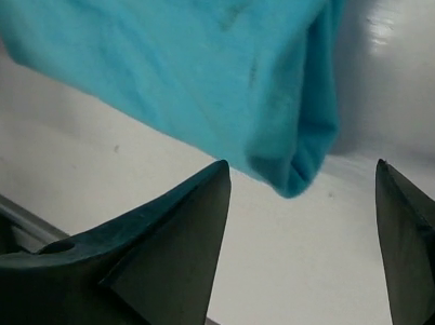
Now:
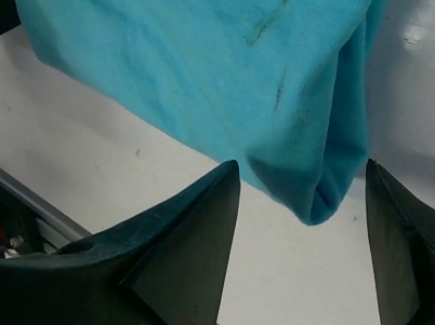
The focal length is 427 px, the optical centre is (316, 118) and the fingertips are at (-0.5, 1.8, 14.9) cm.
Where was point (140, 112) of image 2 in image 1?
[119, 105]
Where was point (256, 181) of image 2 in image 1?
[235, 160]
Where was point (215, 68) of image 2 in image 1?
[192, 54]
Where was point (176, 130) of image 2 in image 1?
[156, 120]
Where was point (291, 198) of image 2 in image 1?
[268, 172]
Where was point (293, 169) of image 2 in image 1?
[269, 144]
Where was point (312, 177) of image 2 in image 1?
[287, 151]
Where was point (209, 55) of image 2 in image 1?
[186, 42]
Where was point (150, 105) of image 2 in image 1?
[130, 97]
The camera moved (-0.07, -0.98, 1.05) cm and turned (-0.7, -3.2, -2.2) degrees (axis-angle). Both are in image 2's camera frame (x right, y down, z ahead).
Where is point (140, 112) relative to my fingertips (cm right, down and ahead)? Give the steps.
Match in image 1: (119, 105)
Lens distortion: small
Corrected for the turn = (119, 105) rotated by (0.7, 3.2, 2.2) degrees = (148, 93)
Shift in y = 93 - 112 = -19 px
Pixels from centre = 93 - 118 = -25 px
Depth = (focal length * move down - pixels from centre * move ahead) / shift = (427 * (-0.98) - (-25) * 1.05) / (-19) = (-418.46 - (-26.25)) / (-19) = -392.21 / (-19) = 20.6 cm
Right of the camera = (x - centre x) * depth / focal length = (140 - 316) * 20.6 / 427 = -8.5 cm
Down from the camera = (y - centre y) * depth / focal length = (112 - 118) * 20.6 / 427 = -0.3 cm
From the fingertips = (right, down, depth) - fingertips = (-8.5, -0.3, 20.6) - (-0.5, 1.8, 14.9) = (-8.0, -2.1, 5.7) cm
Between the fingers? no
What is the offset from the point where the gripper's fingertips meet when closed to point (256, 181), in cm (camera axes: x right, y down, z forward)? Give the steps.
Match in image 1: (235, 160)
Lens distortion: small
Corrected for the turn = (235, 160) rotated by (0.7, 3.2, 2.2) degrees = (258, 152)
Shift in y = 152 - 181 = -29 px
Pixels from centre = 152 - 118 = 34 px
Depth = (focal length * move down - pixels from centre * move ahead) / shift = (427 * (-0.98) - 34 * 1.05) / (-29) = (-418.46 - 35.7) / (-29) = -454.16 / (-29) = 15.7 cm
Right of the camera = (x - centre x) * depth / focal length = (256 - 316) * 15.7 / 427 = -2.2 cm
Down from the camera = (y - centre y) * depth / focal length = (181 - 118) * 15.7 / 427 = 2.3 cm
From the fingertips = (right, down, depth) - fingertips = (-2.2, 2.3, 15.7) - (-0.5, 1.8, 14.9) = (-1.7, 0.5, 0.8) cm
Between the fingers? yes
